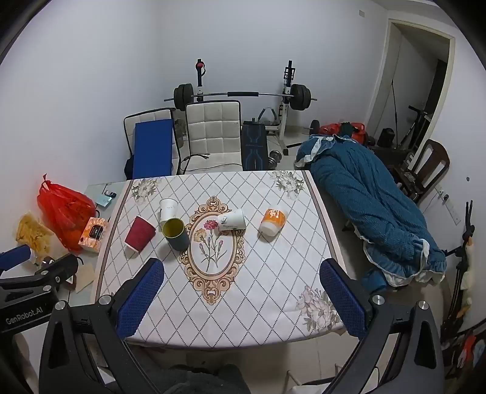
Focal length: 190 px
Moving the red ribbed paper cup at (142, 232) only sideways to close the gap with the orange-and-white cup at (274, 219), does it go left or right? right
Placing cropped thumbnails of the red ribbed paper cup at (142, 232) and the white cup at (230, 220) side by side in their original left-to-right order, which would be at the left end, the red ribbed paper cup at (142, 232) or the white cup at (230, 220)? the red ribbed paper cup
